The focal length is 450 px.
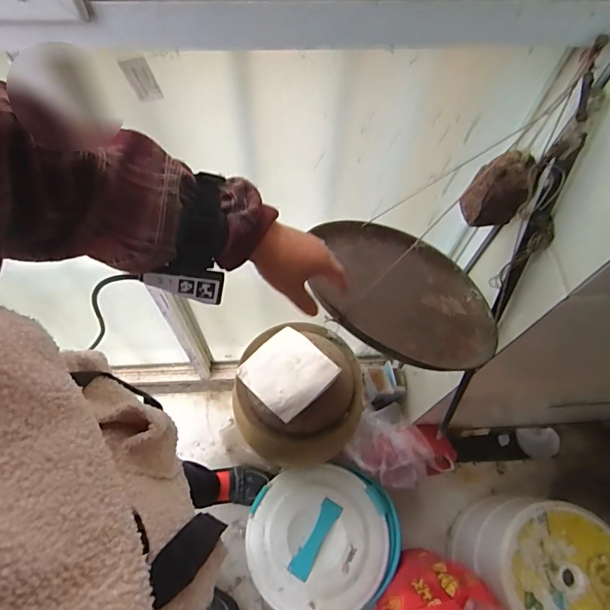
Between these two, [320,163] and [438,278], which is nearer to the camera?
[320,163]

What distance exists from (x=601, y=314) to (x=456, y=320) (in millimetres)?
806

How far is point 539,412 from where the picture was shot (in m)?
1.208

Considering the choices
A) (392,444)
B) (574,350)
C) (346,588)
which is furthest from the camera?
(574,350)

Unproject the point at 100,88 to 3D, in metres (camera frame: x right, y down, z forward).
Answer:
(-0.217, -0.229, 0.477)

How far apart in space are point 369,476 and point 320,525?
0.162m

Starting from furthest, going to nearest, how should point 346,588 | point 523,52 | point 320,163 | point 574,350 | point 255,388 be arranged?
point 574,350, point 346,588, point 255,388, point 320,163, point 523,52

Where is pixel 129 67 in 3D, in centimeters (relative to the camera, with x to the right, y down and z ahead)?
(-18.2, -24.6, 46.4)

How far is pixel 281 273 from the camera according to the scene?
40.9 cm

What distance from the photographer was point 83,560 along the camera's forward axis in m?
0.207

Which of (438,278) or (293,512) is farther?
(293,512)

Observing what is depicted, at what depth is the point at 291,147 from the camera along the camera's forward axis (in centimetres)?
56.2

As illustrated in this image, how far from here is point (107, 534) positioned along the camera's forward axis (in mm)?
223

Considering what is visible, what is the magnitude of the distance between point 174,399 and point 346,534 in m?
0.589

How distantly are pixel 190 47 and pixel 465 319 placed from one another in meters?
0.492

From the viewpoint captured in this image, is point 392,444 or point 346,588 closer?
point 346,588

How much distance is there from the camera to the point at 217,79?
0.483m

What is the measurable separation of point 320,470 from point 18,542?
0.986 meters

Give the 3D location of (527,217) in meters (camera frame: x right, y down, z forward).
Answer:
(0.265, -0.104, 0.535)

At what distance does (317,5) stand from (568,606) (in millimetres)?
1078

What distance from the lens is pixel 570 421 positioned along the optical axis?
1247mm

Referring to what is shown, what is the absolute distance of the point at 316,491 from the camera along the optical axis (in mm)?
1073

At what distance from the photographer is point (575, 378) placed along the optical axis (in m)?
1.206
